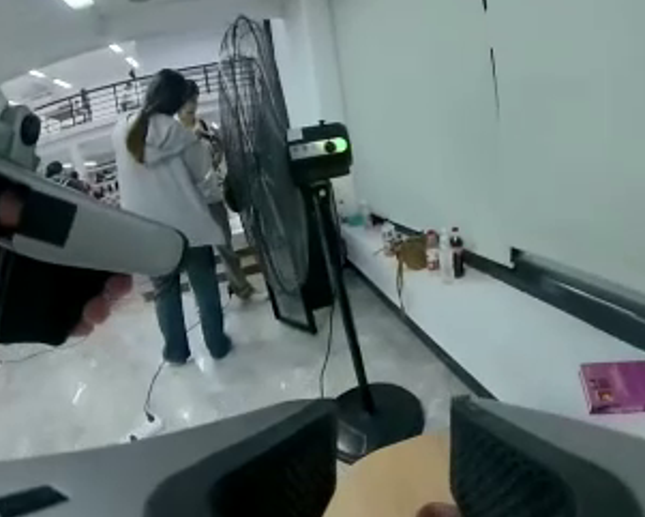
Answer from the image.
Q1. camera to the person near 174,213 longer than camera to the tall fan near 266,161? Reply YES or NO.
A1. YES

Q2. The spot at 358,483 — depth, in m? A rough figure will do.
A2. 0.55

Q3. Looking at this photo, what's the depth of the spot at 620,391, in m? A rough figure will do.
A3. 0.54

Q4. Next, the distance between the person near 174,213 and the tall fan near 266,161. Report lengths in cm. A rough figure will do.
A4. 87

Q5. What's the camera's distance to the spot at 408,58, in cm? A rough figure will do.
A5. 135

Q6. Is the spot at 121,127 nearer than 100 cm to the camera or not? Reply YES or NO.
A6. NO

